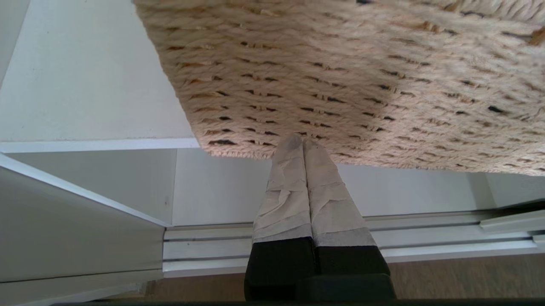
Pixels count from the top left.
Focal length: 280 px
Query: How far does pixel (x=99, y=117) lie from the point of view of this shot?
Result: about 211 mm
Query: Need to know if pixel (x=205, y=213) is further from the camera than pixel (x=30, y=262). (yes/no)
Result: yes
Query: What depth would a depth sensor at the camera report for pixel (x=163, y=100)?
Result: about 218 mm
